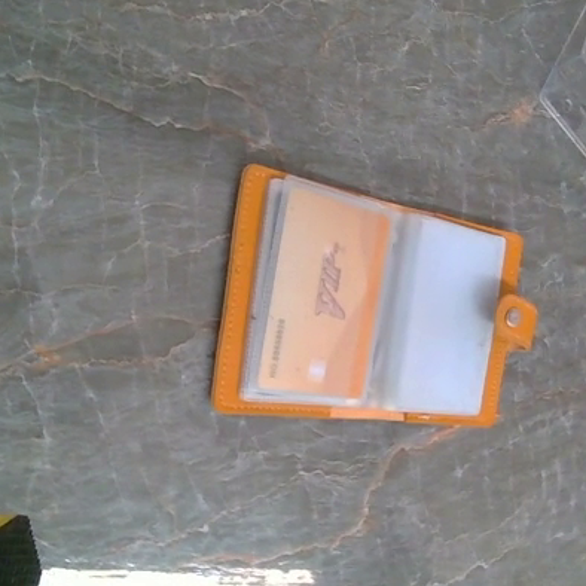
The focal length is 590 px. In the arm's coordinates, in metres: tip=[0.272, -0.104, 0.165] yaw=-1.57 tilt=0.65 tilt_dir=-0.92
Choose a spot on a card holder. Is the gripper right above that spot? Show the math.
Card holder: pixel (368, 316)
Where the gripper would land: (118, 396)
Error right in the image ~ 0.110 m
Error up in the image ~ 0.028 m
Image right, in the arm's axes = (cos(yaw), sin(yaw)) = (cos(-1.57), sin(-1.57)) = (0.001, -1.000)
Image up, in the arm's axes = (-sin(yaw), cos(yaw)) = (1.000, 0.001)
Move = error right * image right + error up * image up = 0.110 * (0.001, -1.000) + 0.028 * (1.000, 0.001) = (0.028, -0.110) m
Goal = tip + move = (0.272, -0.104) + (0.028, -0.110) = (0.300, -0.214) m
Length of the move = sqrt(0.028**2 + (-0.110)**2) = 0.114 m
Lined up (within 0.02 m)? 0.114 >= 0.02, so no
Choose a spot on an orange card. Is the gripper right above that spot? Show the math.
Orange card: pixel (322, 305)
Where the gripper would land: (118, 396)
Error right in the image ~ 0.086 m
Error up in the image ~ 0.033 m
Image right, in the arm's axes = (cos(yaw), sin(yaw)) = (cos(-1.57), sin(-1.57)) = (0.001, -1.000)
Image up, in the arm's axes = (-sin(yaw), cos(yaw)) = (1.000, 0.001)
Move = error right * image right + error up * image up = 0.086 * (0.001, -1.000) + 0.033 * (1.000, 0.001) = (0.033, -0.086) m
Goal = tip + move = (0.272, -0.104) + (0.033, -0.086) = (0.305, -0.190) m
Length of the move = sqrt(0.033**2 + (-0.086)**2) = 0.092 m
Lined up (within 0.02 m)? 0.092 >= 0.02, so no
